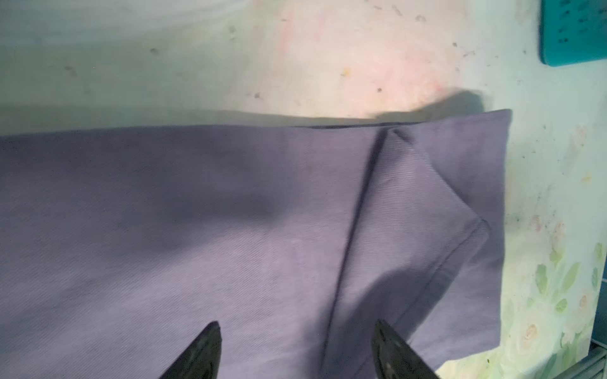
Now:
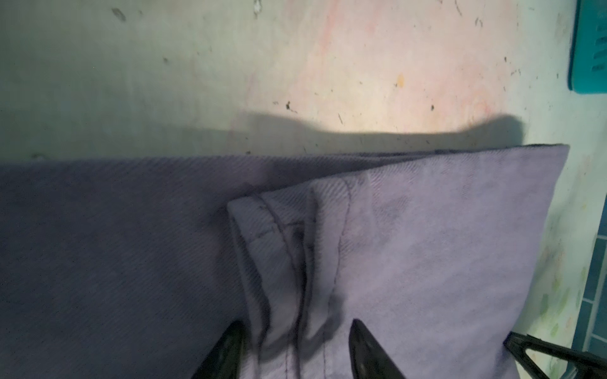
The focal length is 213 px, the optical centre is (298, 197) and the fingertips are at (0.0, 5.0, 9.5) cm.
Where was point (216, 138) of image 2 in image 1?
[209, 119]
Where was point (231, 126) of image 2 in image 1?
[218, 111]
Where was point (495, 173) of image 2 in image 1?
[433, 139]
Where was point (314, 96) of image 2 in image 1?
[276, 88]
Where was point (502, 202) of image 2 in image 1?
[447, 164]
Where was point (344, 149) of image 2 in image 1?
[301, 124]
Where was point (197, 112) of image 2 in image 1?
[196, 103]
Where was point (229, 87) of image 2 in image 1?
[216, 87]
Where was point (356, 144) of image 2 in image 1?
[311, 120]
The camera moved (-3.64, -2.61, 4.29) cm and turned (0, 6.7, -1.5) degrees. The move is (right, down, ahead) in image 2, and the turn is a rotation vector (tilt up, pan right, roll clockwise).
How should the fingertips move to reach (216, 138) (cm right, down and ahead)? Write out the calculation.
Match in image 1: (209, 119)
Lens distortion: small
With the camera's turn undone = (209, 119) rotated by (0, -6.7, 1.5) degrees = (180, 112)
Parallax in x = 180 - 216 = -36 px
Pixels from centre = 180 - 298 = -118 px
Depth = (focal length * move right - pixels from centre * move ahead) / parallax = (213 * (-3.64) - (-118) * 4.29) / (-36) = (-775.32 - (-506.22)) / (-36) = -269.1 / (-36) = 7.5 cm
Right of the camera = (x - centre x) * depth / focal length = (216 - 298) * 7.5 / 213 = -2.9 cm
Down from the camera = (y - centre y) * depth / focal length = (138 - 197) * 7.5 / 213 = -2.1 cm
From the fingertips = (right, down, depth) - fingertips = (-2.9, -2.1, 7.5) - (0.0, 5.0, 9.5) = (-2.9, -7.1, -2.0) cm
Would closing now pinch that exact spot? no
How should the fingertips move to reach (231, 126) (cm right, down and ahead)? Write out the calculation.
Match in image 1: (218, 111)
Lens distortion: small
With the camera's turn undone = (218, 111) rotated by (0, -6.7, 1.5) degrees = (191, 104)
Parallax in x = 191 - 231 = -40 px
Pixels from centre = 191 - 298 = -107 px
Depth = (focal length * move right - pixels from centre * move ahead) / parallax = (213 * (-3.64) - (-107) * 4.29) / (-40) = (-775.32 - (-459.03)) / (-40) = -316.29 / (-40) = 7.9 cm
Right of the camera = (x - centre x) * depth / focal length = (231 - 298) * 7.9 / 213 = -2.5 cm
Down from the camera = (y - centre y) * depth / focal length = (126 - 197) * 7.9 / 213 = -2.6 cm
From the fingertips = (right, down, depth) - fingertips = (-2.5, -2.6, 7.9) - (0.0, 5.0, 9.5) = (-2.5, -7.6, -1.6) cm
Would closing now pinch that exact spot? no
